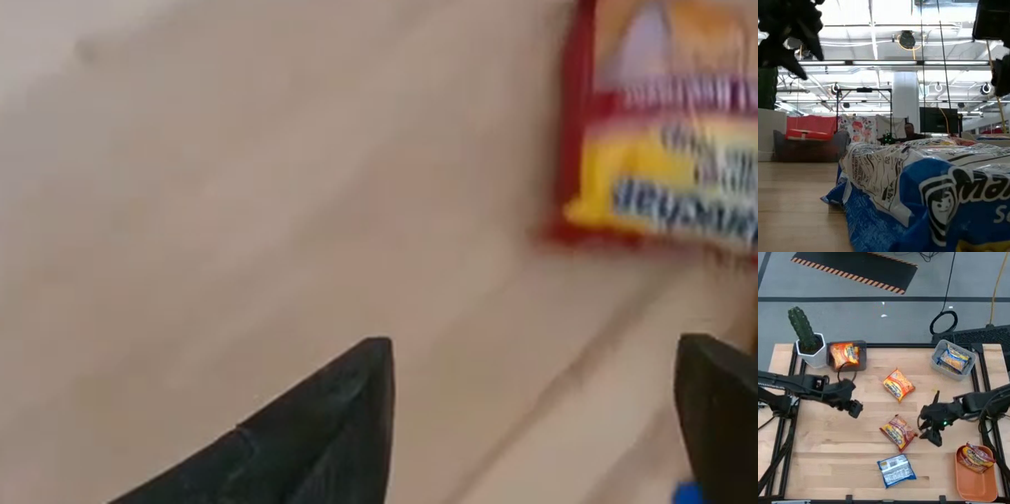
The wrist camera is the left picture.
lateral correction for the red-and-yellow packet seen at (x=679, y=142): right
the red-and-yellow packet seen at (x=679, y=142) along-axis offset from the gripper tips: 0.164 m
